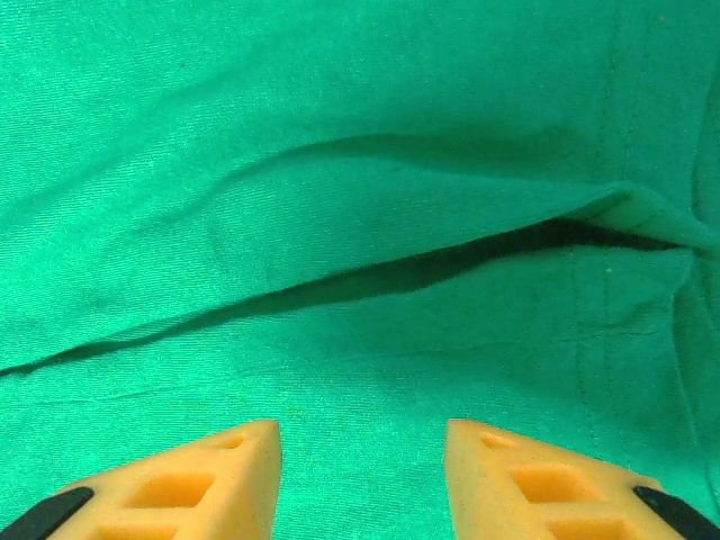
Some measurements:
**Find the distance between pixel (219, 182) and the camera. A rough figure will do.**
~12 cm

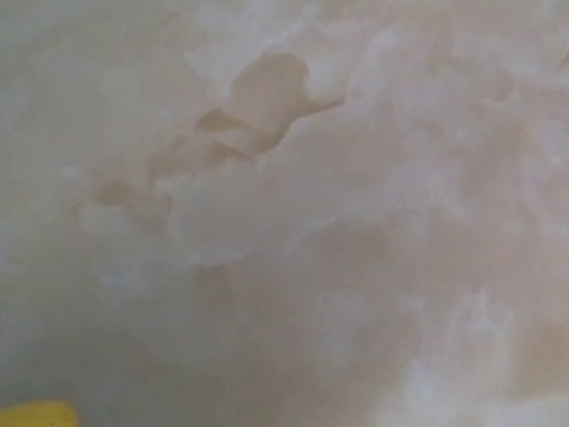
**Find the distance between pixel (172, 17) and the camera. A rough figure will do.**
~23 cm

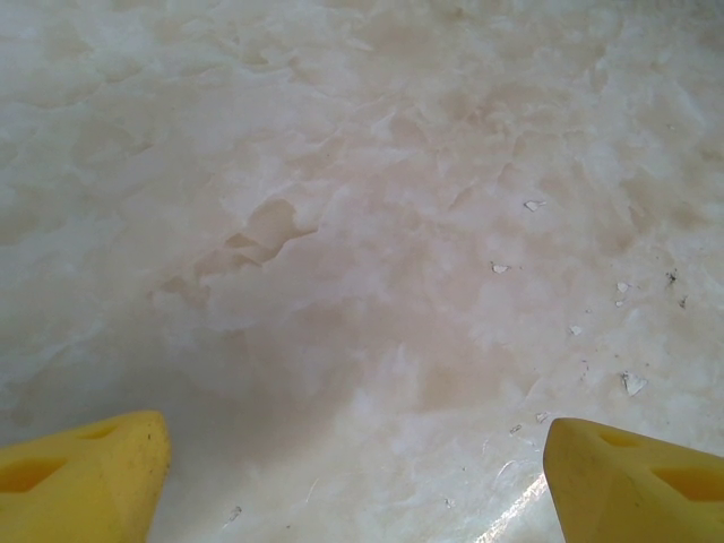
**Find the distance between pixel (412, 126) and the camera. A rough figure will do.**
~27 cm

